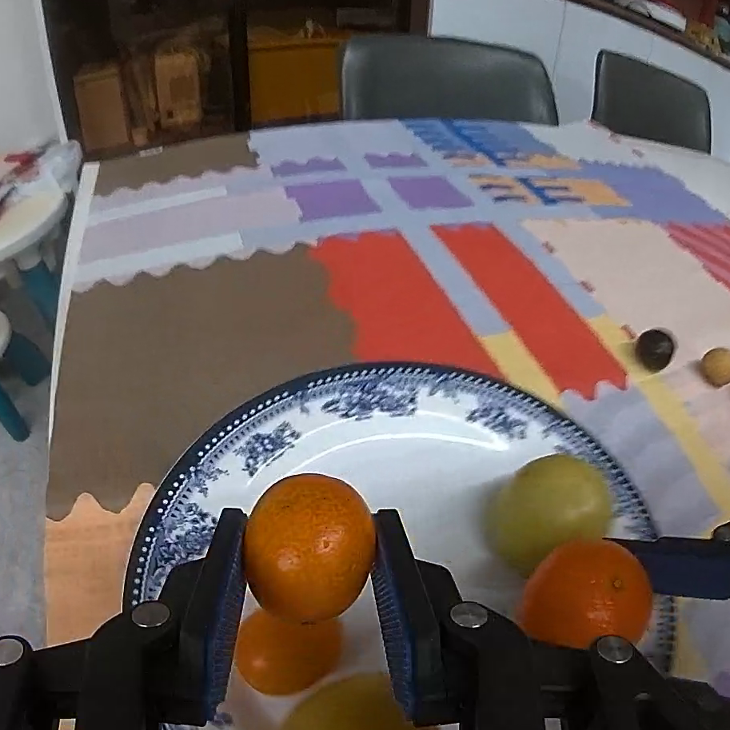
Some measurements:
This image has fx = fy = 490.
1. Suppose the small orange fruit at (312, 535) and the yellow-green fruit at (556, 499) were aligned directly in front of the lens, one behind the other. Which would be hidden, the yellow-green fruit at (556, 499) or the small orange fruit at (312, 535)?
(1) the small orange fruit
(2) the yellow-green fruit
2
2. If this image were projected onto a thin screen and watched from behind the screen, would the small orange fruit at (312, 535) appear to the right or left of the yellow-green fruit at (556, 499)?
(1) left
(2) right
2
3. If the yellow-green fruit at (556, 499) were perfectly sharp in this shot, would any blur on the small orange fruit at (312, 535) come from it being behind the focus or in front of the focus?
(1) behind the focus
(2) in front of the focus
2
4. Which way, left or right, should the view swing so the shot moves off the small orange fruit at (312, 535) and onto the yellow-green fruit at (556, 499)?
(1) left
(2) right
2
